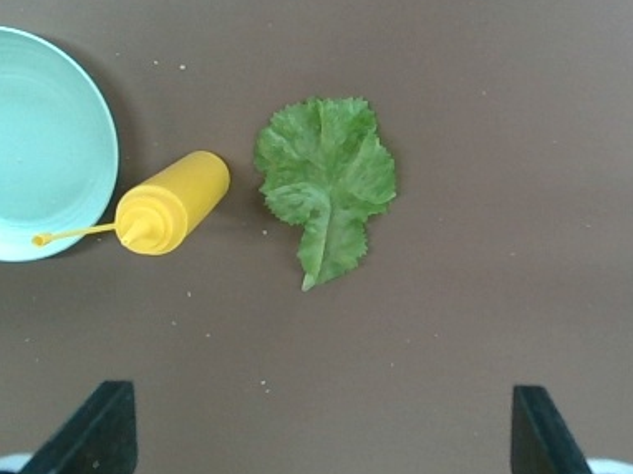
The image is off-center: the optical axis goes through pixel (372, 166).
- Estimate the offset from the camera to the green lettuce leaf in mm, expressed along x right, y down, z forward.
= (-39, -2, 542)
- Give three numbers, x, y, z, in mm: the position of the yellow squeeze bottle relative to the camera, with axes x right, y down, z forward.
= (-132, 25, 412)
